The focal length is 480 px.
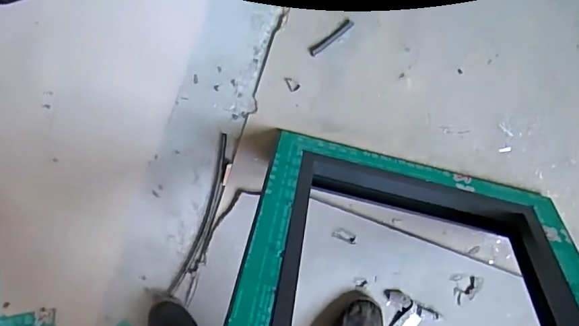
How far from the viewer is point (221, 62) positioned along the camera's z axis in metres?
0.823

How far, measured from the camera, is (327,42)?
2.645 feet

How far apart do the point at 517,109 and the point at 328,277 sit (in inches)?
17.18

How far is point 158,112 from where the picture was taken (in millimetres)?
829

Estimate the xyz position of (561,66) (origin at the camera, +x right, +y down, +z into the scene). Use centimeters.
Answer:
(46.2, -16.4, 81.6)

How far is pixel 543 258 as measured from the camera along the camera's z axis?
2.317ft

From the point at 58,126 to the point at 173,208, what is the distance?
0.241 meters

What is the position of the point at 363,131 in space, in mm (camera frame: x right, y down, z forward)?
(128, -54, 825)

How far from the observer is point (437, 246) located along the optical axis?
2.799 ft

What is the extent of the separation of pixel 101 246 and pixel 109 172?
0.133m

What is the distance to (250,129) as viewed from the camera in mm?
828

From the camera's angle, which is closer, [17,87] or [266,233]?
[266,233]

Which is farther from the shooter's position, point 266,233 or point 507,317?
point 507,317

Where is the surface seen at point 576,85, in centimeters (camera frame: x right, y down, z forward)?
(48.9, -13.2, 81.7)

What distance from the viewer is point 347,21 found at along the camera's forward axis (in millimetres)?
802

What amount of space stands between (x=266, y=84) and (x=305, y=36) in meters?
0.102

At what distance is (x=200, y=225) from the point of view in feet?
2.777

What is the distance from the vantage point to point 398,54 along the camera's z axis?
81.0 cm

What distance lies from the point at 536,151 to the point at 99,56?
2.551 feet

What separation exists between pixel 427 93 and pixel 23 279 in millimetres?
780
